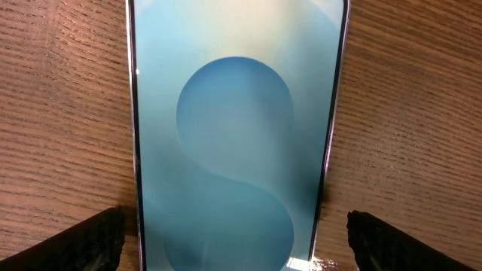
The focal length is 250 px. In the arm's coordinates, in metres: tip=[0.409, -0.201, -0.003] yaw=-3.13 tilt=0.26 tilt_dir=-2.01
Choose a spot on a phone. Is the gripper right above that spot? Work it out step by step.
Phone: at (235, 59)
Spot straight below the gripper: (239, 222)
Offset right in the image ≈ -0.001 m
Offset up in the image ≈ 0.061 m
Image right, in the arm's axes = (cos(yaw), sin(yaw)) = (cos(-3.13), sin(-3.13)) = (-1.000, -0.012)
Image up, in the arm's axes = (-sin(yaw), cos(yaw)) = (0.012, -1.000)
Move = offset right · image right + offset up · image up = -0.001 · (-1.000, -0.012) + 0.061 · (0.012, -1.000) = (0.002, -0.061) m
Goal = tip + move = (0.409, -0.201) + (0.002, -0.061) = (0.411, -0.262) m
Length of the move = √(0.002² + (-0.061)²) = 0.061 m
Lined up (within 0.02 m)? 0.061 ≥ 0.02, so no
